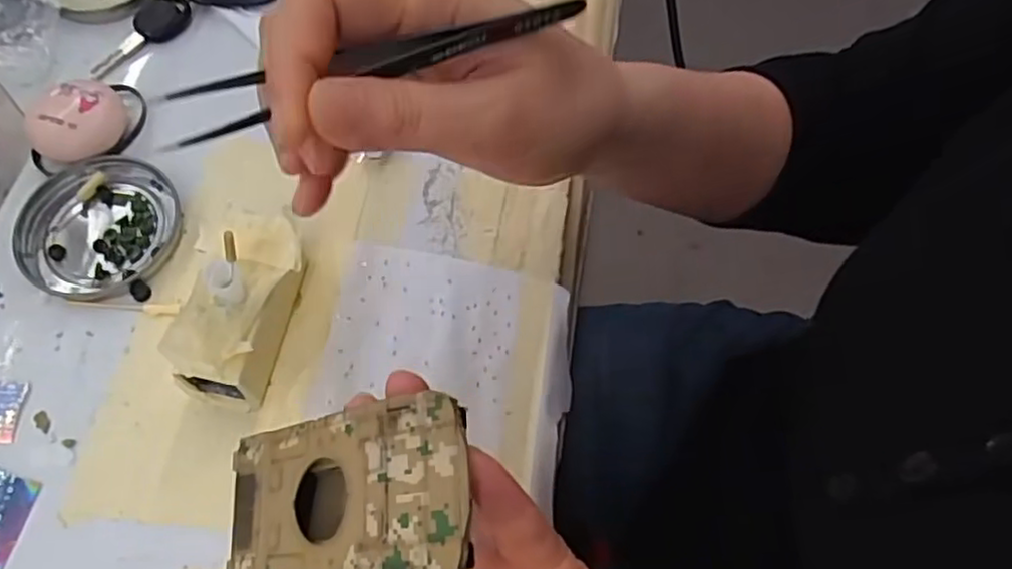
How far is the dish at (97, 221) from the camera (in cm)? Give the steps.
Edge pixels: (13, 228), (182, 227)
Physical size ≈ 8.4 cm
Apparent size = sqrt((182 - 13)^2 + (228 - 227)^2) = 169 px
Focal length ≈ 690 px
Distance from the camera = focal length * physical size / apparent size = 690 * 8.4 / 169 = 34.3 cm
